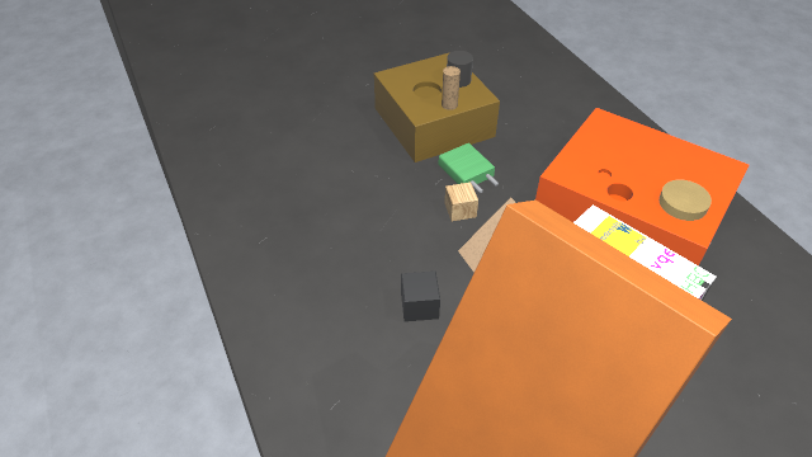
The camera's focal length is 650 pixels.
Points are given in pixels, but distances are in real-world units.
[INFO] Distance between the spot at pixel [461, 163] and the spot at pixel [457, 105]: 0.059 m
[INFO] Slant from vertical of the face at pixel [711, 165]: 90°
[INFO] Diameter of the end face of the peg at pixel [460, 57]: 0.027 m
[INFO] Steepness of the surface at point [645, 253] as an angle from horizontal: 0°
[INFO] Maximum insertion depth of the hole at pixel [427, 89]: 0.006 m
